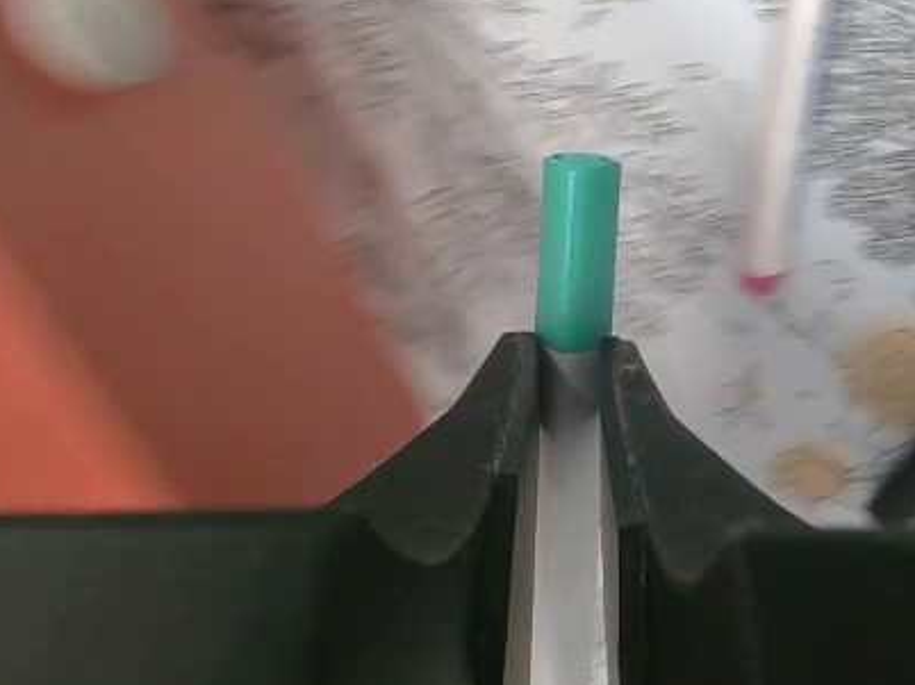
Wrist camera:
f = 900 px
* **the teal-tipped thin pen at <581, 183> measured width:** 1.1 centimeters.
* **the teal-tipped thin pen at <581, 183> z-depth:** 13.3 centimeters.
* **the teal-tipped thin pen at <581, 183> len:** 3.0 centimeters.
